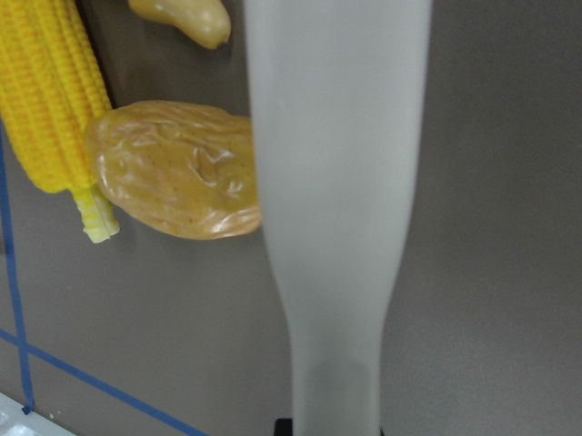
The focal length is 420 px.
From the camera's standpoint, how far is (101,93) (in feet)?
0.69

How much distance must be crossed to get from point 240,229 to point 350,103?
0.245ft

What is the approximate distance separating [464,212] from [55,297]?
0.29 metres

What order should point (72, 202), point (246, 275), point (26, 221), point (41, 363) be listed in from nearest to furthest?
point (246, 275) < point (72, 202) < point (26, 221) < point (41, 363)

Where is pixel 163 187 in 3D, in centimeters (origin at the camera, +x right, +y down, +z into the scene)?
(-5.4, -1.2, 17.5)

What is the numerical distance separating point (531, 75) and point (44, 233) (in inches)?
11.88

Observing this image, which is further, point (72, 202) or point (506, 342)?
point (72, 202)

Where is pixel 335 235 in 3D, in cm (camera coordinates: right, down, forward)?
(1.6, 0.7, 15.2)

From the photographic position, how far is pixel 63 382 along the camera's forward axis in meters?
0.35

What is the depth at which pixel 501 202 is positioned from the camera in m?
0.18

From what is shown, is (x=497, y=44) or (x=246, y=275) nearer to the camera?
(x=497, y=44)

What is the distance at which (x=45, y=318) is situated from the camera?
12.85 inches

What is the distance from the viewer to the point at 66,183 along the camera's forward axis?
0.21 meters

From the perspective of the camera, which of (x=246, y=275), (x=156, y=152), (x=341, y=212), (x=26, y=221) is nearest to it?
(x=341, y=212)

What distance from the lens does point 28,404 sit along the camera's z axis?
382mm

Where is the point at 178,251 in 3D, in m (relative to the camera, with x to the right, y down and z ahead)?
(-0.068, 0.021, 0.252)

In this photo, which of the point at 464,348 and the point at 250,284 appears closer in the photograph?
the point at 464,348

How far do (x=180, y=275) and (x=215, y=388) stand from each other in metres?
0.08

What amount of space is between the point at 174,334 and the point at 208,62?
0.17 m

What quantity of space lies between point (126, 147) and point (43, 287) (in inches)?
7.83

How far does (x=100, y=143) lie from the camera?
0.18m

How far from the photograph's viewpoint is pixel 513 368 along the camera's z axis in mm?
200

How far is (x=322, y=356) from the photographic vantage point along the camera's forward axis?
15.9 cm
